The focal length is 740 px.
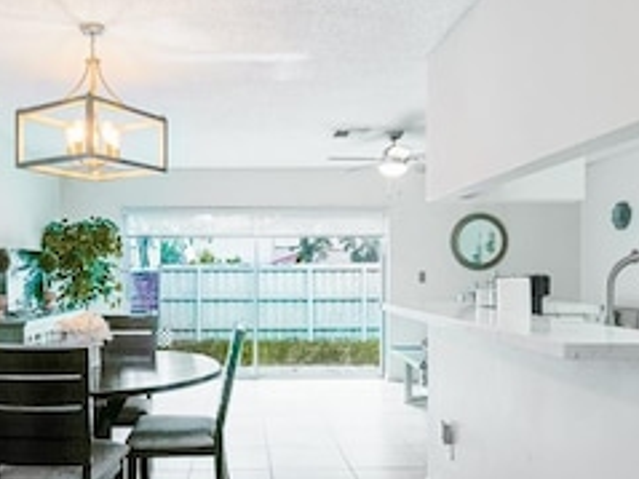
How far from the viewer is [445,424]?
400cm

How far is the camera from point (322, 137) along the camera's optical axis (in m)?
6.52

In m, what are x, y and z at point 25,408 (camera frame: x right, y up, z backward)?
(-1.12, -0.64, -2.66)

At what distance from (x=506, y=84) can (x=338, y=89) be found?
1.94 meters

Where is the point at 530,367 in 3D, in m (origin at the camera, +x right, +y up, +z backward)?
(0.76, -0.48, -2.90)

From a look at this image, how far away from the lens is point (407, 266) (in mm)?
8128

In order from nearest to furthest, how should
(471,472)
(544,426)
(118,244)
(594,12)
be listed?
(594,12)
(544,426)
(471,472)
(118,244)

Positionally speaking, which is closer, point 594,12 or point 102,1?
point 594,12

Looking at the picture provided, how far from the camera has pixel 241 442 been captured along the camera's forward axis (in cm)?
540

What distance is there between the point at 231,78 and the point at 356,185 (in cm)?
406

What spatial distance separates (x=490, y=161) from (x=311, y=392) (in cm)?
473

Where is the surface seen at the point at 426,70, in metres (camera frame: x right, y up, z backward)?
(0.59, 0.98, -4.44)

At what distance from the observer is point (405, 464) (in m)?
4.94

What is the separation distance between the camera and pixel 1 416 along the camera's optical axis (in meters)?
2.67

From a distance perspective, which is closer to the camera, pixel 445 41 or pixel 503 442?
pixel 503 442

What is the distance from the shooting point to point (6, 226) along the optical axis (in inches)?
246

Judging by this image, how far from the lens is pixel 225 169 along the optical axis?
27.0 feet

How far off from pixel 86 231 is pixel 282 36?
12.5 feet

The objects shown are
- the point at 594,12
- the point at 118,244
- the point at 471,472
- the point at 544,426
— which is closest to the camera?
the point at 594,12

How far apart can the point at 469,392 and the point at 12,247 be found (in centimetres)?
444

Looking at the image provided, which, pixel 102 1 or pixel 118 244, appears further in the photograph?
pixel 118 244

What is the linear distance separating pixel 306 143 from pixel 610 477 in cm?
485

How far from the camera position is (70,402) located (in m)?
2.68
